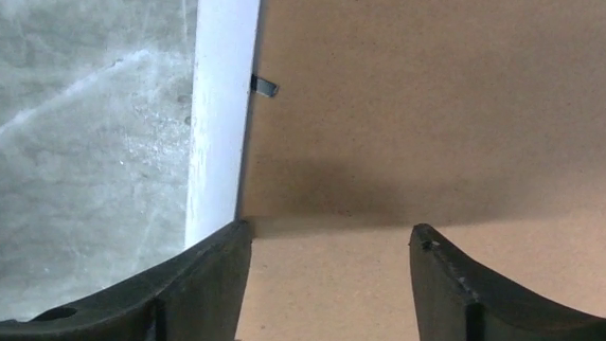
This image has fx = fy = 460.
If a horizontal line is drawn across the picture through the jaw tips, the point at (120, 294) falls below it.
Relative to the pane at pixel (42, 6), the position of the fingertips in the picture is lower.
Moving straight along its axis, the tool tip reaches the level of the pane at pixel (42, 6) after 3 centimeters.
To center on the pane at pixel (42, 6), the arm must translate left.
